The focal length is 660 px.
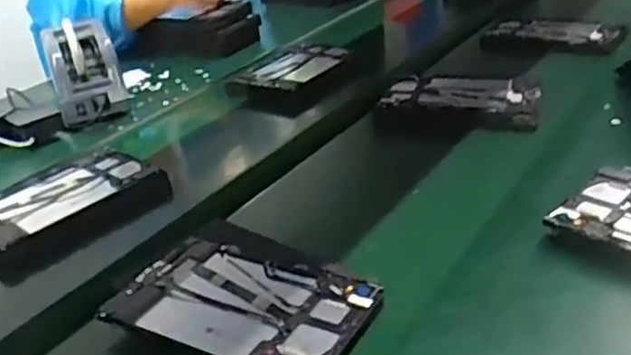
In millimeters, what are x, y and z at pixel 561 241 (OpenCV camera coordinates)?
(255, 66, 692)

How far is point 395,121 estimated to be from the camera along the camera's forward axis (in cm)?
107.6

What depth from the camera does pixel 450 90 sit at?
105.8 cm

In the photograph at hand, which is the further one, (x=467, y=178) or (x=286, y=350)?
(x=467, y=178)

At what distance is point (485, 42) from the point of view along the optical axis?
1.331m

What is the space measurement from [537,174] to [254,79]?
561 mm

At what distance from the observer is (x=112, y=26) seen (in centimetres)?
137.0

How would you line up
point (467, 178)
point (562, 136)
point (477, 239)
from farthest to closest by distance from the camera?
point (562, 136)
point (467, 178)
point (477, 239)

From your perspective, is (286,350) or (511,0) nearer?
(286,350)

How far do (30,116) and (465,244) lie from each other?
2.447ft

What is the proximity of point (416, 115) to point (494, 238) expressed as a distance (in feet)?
1.267

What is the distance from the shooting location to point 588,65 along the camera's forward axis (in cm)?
117.0

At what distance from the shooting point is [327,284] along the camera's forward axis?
64.7cm

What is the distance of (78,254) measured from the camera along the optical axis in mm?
820

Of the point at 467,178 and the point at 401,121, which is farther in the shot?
the point at 401,121

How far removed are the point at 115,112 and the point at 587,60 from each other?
830 mm

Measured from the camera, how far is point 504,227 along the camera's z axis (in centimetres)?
71.6

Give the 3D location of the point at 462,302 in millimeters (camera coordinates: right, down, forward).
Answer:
(141, 119, 639)

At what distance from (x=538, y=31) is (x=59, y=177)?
0.977 metres

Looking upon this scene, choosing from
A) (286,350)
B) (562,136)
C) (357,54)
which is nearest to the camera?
(286,350)

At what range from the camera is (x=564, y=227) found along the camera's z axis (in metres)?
0.699

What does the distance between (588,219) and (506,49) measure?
678mm

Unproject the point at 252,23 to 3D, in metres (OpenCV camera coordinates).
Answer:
(-0.141, -0.342, 1.475)
